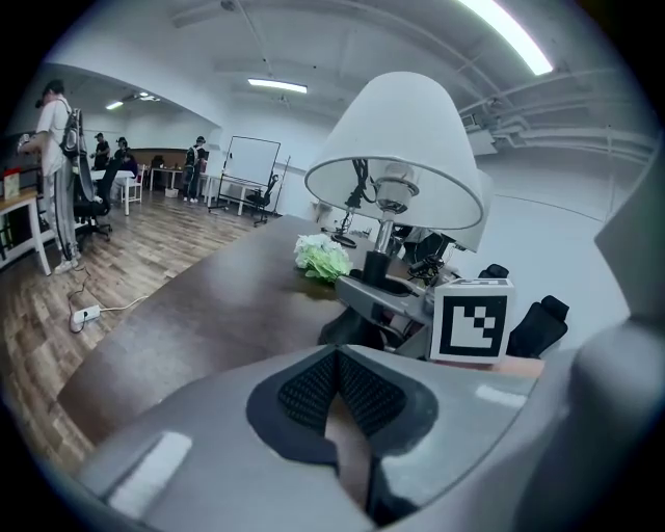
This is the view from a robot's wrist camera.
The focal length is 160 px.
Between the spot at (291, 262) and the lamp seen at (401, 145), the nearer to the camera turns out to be the lamp seen at (401, 145).
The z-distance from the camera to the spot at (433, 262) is 0.351 m.
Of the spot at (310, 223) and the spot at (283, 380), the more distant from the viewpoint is the spot at (310, 223).
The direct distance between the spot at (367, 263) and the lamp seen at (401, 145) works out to 0.133 m.
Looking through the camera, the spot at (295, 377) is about 0.067 m away.
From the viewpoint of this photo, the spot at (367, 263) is 0.194 m away.
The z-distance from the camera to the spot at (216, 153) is 2.926 m.
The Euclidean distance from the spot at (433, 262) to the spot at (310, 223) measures 0.774 m.
